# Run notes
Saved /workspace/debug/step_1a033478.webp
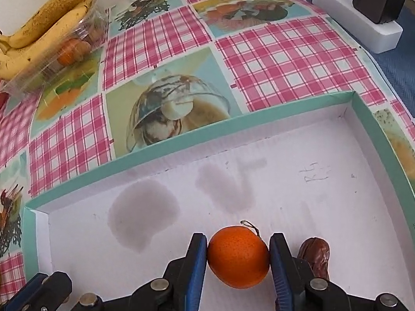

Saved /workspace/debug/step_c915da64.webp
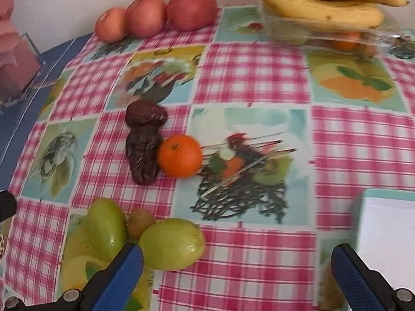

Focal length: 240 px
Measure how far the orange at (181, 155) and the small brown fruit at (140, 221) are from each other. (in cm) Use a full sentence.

The real-world distance between the orange at (181, 155) and the small brown fruit at (140, 221) is approximately 6.2 cm.

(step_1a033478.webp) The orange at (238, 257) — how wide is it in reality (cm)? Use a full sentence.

The estimated width of the orange at (238, 257) is 3.1 cm.

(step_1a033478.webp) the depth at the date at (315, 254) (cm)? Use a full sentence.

Looking through the camera, the date at (315, 254) is about 12.2 cm away.

